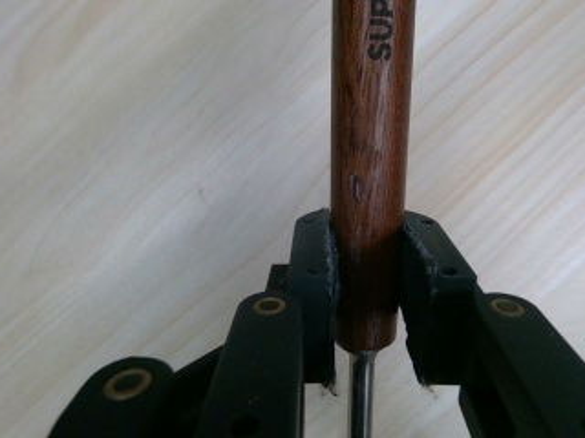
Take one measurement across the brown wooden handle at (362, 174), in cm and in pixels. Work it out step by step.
Actual size ≈ 1.7 cm
Opposite edges: (332, 174), (405, 176)
Apparent size = √((405 - 332)² + (176 - 174)²) = 73 px
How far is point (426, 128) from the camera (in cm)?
16.9
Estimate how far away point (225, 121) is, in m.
0.167
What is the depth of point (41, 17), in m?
0.170
